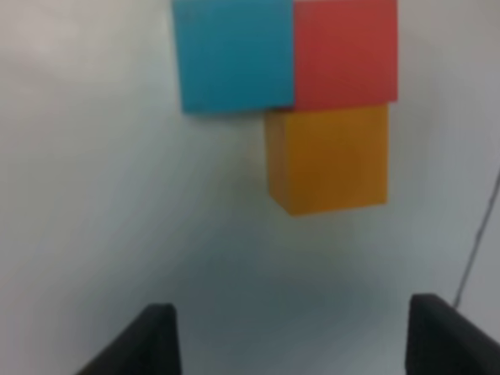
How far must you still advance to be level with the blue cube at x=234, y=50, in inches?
3.0in from the fingertips.
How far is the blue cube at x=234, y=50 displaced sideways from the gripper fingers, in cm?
About 1.5cm left, I think.
